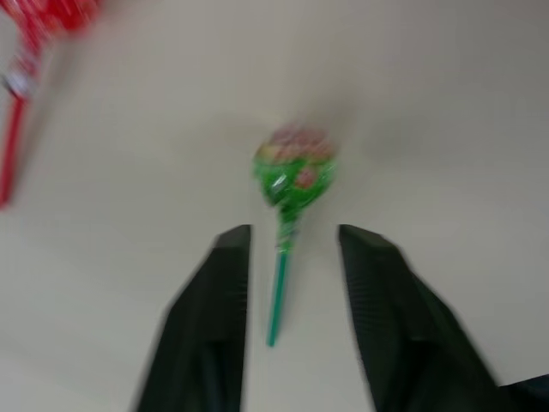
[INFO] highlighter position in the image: not found
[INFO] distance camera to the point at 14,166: 5.2 inches
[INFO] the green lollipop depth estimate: 4.1 inches
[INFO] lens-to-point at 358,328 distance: 3.4 inches
